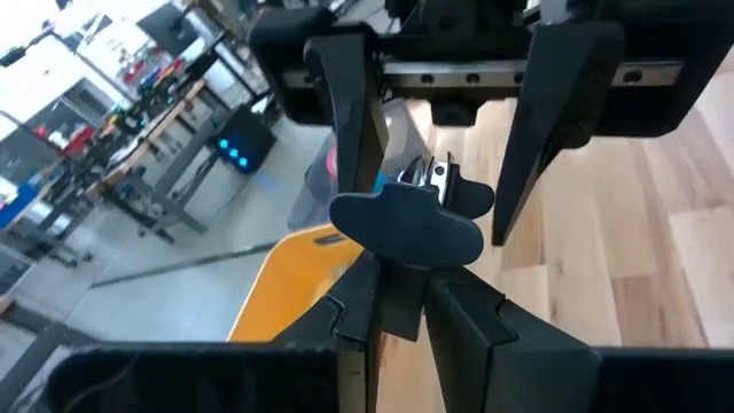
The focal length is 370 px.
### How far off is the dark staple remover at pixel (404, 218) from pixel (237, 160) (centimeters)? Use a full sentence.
The straight-line distance between pixel (237, 160) and the dark staple remover at pixel (404, 218) is 362.1 cm.

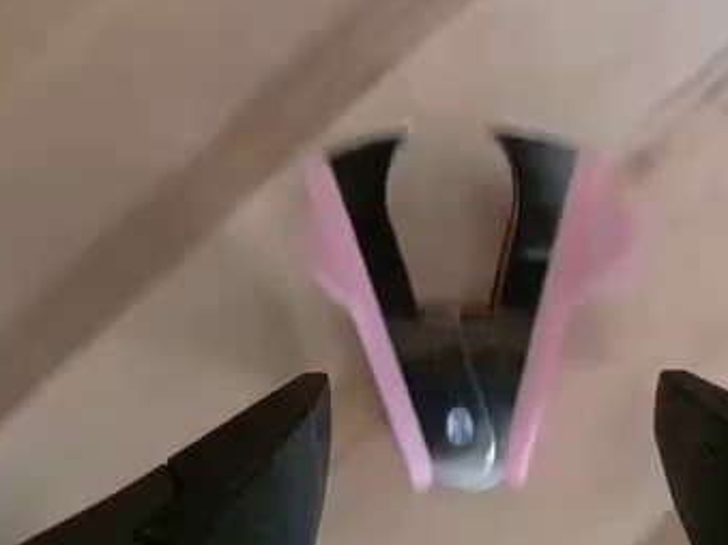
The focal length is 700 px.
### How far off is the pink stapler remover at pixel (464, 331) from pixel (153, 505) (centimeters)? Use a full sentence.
The straight-line distance between pixel (153, 505) and the pink stapler remover at pixel (464, 331) is 6.1 cm.

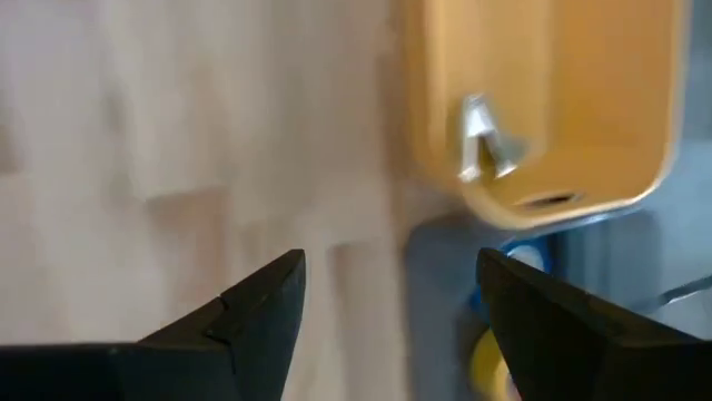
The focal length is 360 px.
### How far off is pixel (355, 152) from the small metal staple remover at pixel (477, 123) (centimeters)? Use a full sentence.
The straight-line distance between the small metal staple remover at pixel (477, 123) and pixel (355, 152) is 8.1 cm.

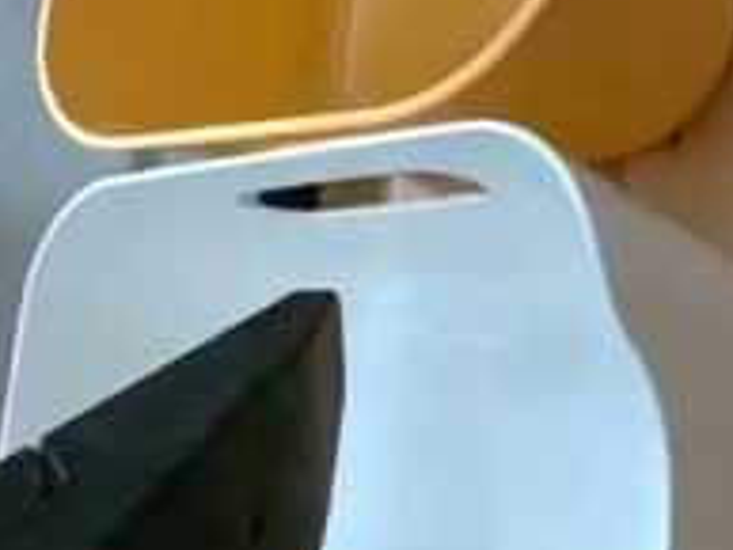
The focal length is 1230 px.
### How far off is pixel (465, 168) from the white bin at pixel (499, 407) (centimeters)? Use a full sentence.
The straight-line distance between the white bin at pixel (499, 407) and pixel (465, 168) is 8.8 cm.

